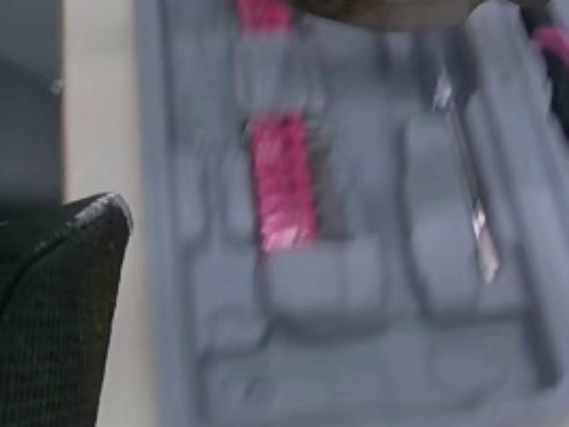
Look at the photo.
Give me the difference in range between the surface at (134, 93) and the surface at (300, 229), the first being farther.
1.5 in

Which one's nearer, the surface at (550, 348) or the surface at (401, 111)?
The surface at (550, 348)

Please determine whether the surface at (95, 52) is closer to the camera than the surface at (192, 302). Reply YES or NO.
NO

